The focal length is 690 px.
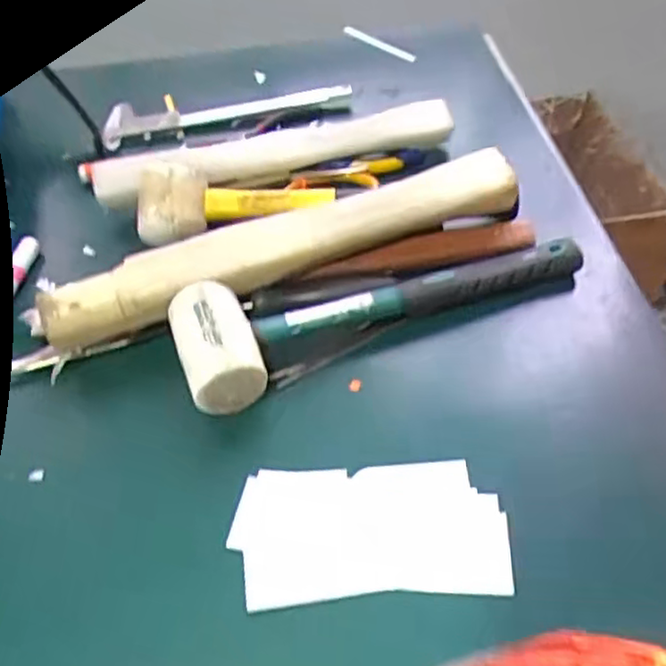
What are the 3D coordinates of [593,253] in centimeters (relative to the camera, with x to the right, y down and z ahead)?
(19.2, -5.9, 51.0)

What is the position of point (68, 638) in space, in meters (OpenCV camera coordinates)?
(-0.131, 0.151, 0.341)

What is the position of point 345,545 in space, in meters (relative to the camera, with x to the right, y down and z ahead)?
(0.012, 0.197, 0.642)

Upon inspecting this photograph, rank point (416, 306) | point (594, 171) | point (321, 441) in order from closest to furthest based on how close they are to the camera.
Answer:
point (321, 441) < point (416, 306) < point (594, 171)

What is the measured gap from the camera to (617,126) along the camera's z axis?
1285 mm

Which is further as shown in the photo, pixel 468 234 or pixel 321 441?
pixel 468 234

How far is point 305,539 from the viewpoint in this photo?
65.0 cm

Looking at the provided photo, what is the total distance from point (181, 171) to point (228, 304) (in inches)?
4.91

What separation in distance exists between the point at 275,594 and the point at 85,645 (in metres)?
0.340

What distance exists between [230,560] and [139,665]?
66 mm

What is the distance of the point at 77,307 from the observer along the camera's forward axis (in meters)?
0.438

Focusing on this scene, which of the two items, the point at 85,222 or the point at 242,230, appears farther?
the point at 85,222

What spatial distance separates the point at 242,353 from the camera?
1.366 ft

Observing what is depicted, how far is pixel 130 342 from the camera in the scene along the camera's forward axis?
1.532 ft

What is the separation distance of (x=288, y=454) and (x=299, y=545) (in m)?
0.278

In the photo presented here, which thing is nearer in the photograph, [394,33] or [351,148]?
[351,148]

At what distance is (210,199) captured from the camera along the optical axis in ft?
1.699

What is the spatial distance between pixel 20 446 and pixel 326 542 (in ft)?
1.033

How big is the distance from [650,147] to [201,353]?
1258 mm

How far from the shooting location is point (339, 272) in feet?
1.572

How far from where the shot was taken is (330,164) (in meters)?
0.574

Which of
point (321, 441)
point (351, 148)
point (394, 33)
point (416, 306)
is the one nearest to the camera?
point (321, 441)

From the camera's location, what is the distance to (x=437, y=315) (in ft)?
1.559
